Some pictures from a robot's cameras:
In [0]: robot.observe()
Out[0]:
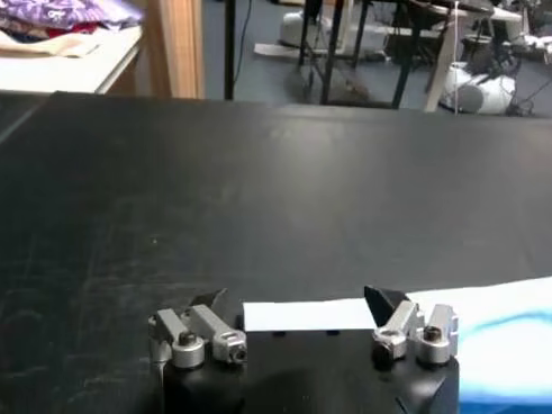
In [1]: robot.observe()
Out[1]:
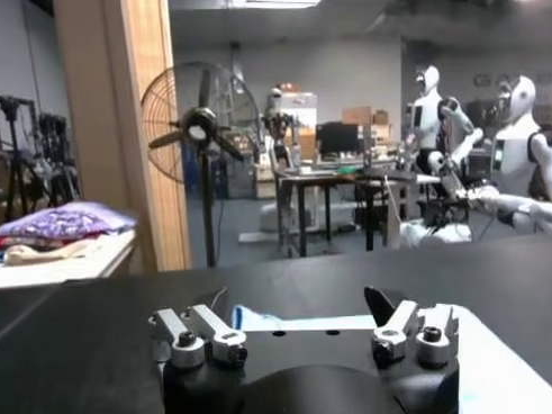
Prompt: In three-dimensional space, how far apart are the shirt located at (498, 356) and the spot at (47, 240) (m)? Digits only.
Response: 0.876

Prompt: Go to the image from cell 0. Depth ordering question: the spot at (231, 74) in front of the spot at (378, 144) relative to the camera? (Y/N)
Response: N

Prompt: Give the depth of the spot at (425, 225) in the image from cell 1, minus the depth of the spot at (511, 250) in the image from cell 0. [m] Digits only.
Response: 2.609

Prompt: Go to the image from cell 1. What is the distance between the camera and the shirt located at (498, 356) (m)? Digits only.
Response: 0.384

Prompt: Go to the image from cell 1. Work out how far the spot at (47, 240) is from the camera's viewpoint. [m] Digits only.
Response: 0.832

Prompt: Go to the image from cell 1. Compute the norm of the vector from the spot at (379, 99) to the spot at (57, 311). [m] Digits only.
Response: 7.162

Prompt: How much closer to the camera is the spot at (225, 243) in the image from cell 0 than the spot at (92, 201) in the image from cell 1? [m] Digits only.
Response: 1.309

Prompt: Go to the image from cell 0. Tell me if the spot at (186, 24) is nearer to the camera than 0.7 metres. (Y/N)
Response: N

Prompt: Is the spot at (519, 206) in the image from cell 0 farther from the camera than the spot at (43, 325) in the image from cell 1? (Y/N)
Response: N

